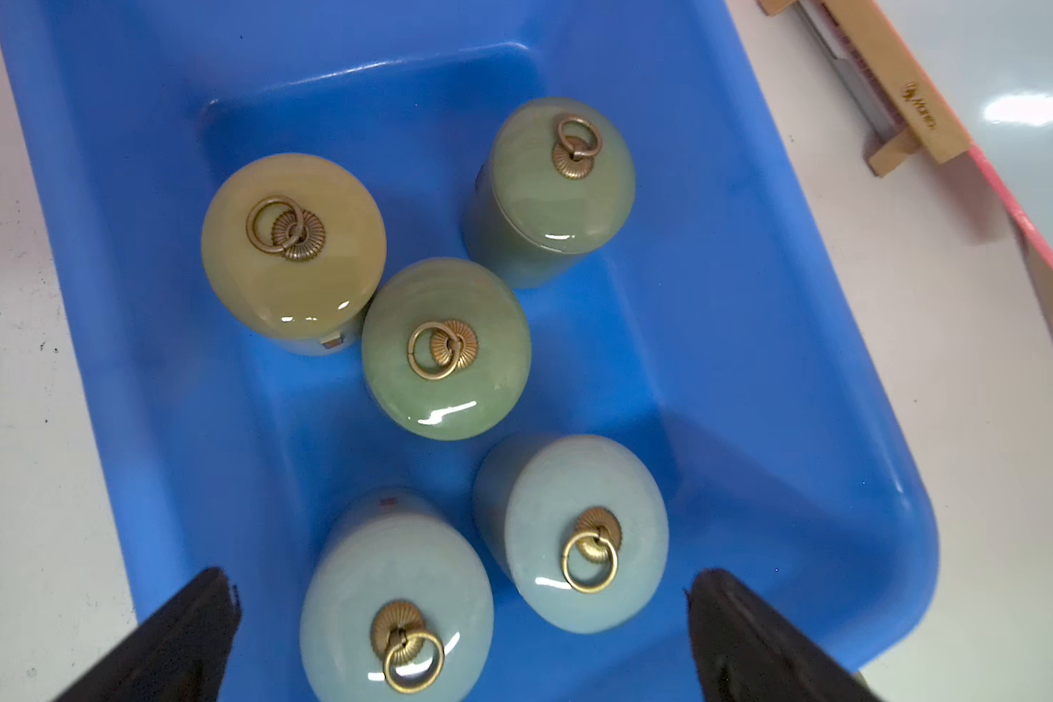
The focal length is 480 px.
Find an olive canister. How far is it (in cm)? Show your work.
Position in the image: (445, 335)
Opposite edges: (446, 258), (446, 439)
Size in pixels = 439 - 258 = 181 px
Real size ≈ 7.8 cm
Depth = focal length × real size / size in pixels = 480 × 7.8 / 181 = 20.7 cm
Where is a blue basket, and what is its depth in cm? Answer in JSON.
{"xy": [215, 33], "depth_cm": 27.0}
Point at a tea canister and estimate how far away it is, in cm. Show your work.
Position in the image: (292, 246)
Opposite edges: (260, 333), (326, 160)
Size in pixels = √((326 - 260)² + (333 - 160)²) = 185 px
Real size ≈ 7.9 cm
Depth = focal length × real size / size in pixels = 480 × 7.9 / 185 = 20.5 cm
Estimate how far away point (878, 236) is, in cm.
39.7
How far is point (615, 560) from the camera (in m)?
0.206
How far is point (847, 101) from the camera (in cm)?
41.5
